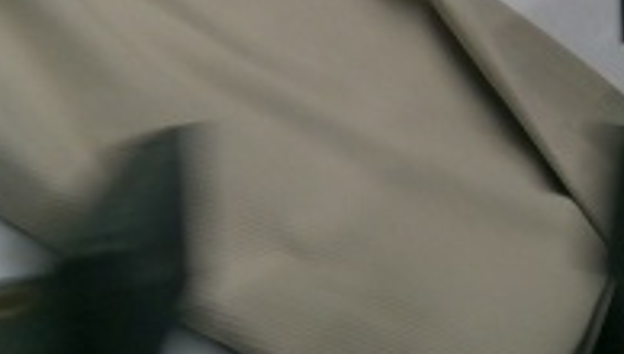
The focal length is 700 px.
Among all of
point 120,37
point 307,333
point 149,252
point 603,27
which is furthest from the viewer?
point 603,27

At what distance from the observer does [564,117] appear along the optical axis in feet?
0.70

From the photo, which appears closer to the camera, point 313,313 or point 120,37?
point 313,313

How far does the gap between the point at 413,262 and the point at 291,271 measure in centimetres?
3.1

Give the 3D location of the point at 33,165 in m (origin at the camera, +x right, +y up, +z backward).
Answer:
(-0.058, 0.002, -0.146)

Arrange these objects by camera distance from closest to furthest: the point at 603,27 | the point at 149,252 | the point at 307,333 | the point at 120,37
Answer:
the point at 149,252 → the point at 307,333 → the point at 120,37 → the point at 603,27

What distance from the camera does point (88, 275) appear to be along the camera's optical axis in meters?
0.07

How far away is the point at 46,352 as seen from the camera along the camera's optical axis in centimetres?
6.6

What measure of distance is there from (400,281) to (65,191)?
7.3 cm

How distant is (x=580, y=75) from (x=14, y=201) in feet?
0.59

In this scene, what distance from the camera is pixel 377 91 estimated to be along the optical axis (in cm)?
19.9

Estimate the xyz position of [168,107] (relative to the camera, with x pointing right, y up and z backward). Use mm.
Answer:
(-34, 17, -168)

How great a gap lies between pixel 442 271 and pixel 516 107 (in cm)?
7.0

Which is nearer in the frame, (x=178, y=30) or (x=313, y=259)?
(x=313, y=259)

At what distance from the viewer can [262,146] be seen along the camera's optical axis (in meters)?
0.17

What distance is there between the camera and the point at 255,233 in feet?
0.50

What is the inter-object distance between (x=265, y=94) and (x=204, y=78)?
16mm

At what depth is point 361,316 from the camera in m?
0.14

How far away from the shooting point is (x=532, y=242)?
17.6 cm

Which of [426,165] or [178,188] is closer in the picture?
[178,188]

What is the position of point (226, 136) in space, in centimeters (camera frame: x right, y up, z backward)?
(-2.0, 1.0, -16.8)

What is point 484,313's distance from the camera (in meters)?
0.15
